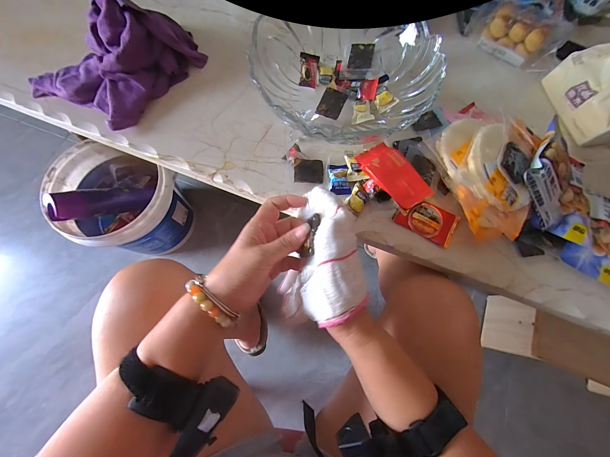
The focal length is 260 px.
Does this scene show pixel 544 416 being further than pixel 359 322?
Yes

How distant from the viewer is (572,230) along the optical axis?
31.8cm

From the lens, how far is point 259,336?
641 mm

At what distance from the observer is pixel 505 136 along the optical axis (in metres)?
0.302

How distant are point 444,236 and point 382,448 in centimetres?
24.7

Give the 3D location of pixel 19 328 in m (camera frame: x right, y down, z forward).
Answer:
(-0.801, 0.281, 0.722)

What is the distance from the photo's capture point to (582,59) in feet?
1.207

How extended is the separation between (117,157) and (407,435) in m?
0.821

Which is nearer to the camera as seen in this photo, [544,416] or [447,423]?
[447,423]

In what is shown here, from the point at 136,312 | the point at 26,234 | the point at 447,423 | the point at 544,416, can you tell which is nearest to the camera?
the point at 447,423

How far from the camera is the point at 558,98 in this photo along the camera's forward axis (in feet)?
1.290

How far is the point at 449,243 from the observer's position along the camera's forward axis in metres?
0.342

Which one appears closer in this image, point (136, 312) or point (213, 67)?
point (136, 312)

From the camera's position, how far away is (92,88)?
36.6 cm

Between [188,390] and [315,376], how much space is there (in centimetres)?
53.7

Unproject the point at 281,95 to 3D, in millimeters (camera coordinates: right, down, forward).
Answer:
(-31, -173, 336)

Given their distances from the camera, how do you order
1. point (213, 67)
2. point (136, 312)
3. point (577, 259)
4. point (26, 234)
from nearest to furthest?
point (136, 312)
point (577, 259)
point (213, 67)
point (26, 234)

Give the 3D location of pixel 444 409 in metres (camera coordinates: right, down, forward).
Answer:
(0.122, 0.157, 0.223)

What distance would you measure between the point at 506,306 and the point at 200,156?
2.711ft

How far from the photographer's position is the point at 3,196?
2.750 feet

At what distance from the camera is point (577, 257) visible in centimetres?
32.4

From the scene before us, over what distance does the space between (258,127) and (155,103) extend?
16.3cm

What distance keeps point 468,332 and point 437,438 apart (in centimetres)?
11.0
